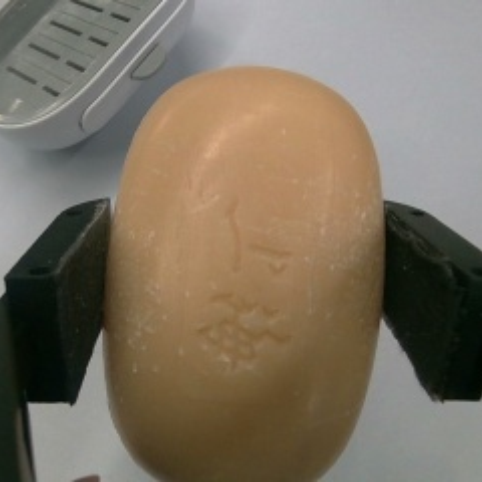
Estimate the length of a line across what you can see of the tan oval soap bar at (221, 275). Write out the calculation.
Real size ≈ 5.6 cm
Opposite edges: (107, 275), (382, 275)
Apparent size = 382 − 107 = 275 px
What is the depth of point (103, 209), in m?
0.098
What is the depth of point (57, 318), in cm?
7.4
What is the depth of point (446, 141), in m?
0.218
